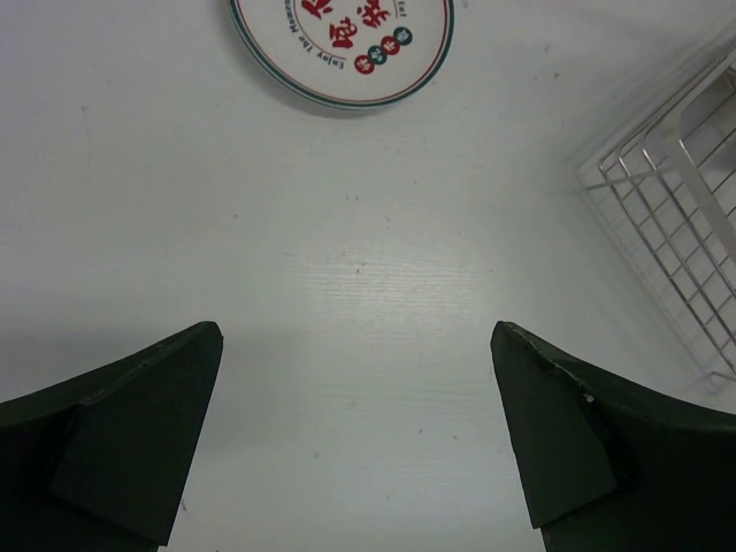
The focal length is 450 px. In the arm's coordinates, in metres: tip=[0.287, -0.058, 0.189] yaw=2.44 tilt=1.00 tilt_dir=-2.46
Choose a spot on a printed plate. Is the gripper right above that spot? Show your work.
Printed plate: pixel (342, 46)
Going straight down, the gripper lands at: (292, 327)
Gap right in the image ≈ 0.032 m
Gap up in the image ≈ 0.212 m
Image right, in the arm's axes = (cos(yaw), sin(yaw)) = (cos(2.44), sin(2.44)) = (-0.764, 0.645)
Image up, in the arm's axes = (-sin(yaw), cos(yaw)) = (-0.645, -0.764)
Move = gap right × image right + gap up × image up = 0.032 × (-0.764, 0.645) + 0.212 × (-0.645, -0.764) = (-0.161, -0.141) m
Goal = tip + move = (0.287, -0.058) + (-0.161, -0.141) = (0.126, -0.199) m
Length of the move = √((-0.161)² + (-0.141)²) = 0.214 m
Lined up (within 0.02 m)? 0.214 ≥ 0.02, so no
